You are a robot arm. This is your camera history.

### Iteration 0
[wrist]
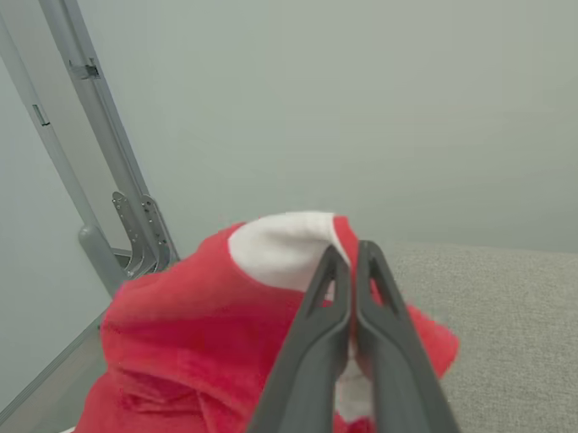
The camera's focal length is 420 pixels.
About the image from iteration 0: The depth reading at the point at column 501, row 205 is 594 mm.

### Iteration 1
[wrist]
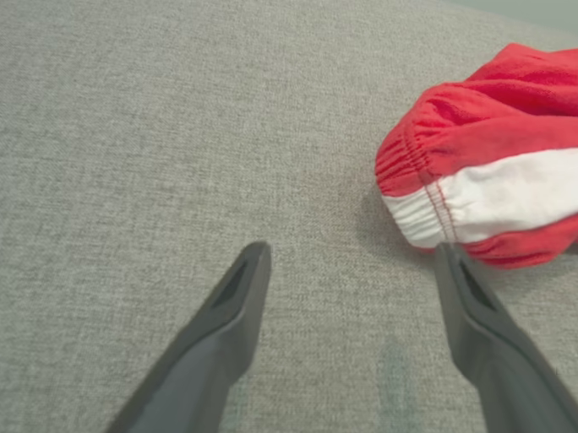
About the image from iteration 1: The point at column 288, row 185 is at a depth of 159 mm.

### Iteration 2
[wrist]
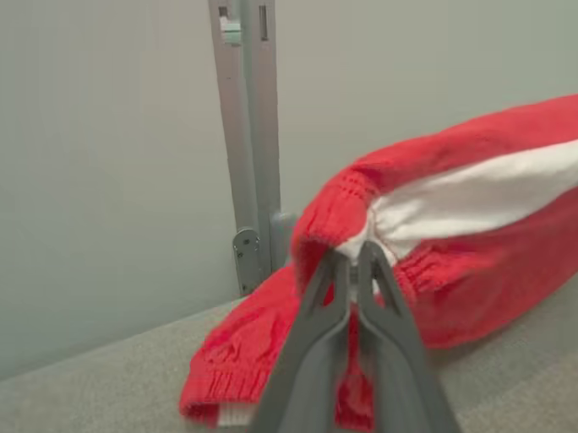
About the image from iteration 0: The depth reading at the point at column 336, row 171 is 677 mm.
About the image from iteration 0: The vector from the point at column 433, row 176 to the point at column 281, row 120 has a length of 256 mm.
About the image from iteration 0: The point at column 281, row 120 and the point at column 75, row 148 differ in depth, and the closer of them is the point at column 281, row 120.
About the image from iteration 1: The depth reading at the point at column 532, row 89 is 150 mm.
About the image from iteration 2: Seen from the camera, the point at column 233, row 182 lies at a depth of 518 mm.
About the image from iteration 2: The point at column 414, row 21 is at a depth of 516 mm.
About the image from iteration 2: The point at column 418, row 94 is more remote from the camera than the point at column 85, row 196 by 117 mm.
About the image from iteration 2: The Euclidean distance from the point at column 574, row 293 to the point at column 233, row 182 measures 380 mm.
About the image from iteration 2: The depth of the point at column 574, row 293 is 264 mm.
